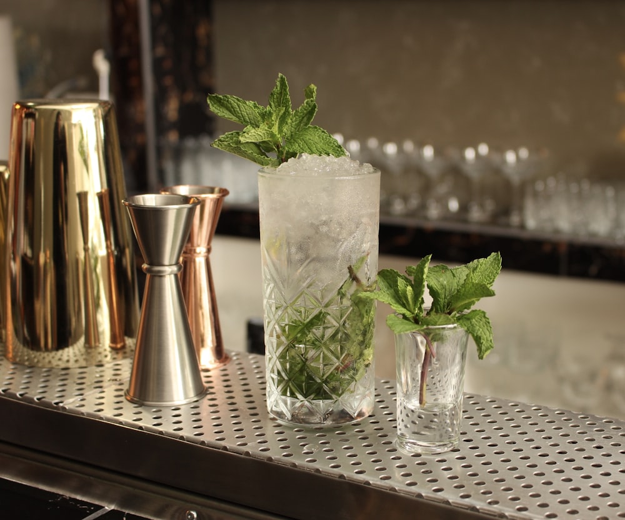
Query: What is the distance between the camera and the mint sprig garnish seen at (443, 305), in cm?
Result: approximately 69.2cm
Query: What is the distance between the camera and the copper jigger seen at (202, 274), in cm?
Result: approximately 81.1cm
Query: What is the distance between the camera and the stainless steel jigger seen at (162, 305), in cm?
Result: approximately 75.7cm
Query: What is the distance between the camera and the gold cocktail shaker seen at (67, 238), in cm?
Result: approximately 80.9cm
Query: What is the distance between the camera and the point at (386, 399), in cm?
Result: approximately 77.2cm
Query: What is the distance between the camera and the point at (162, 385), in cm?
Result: approximately 76.1cm
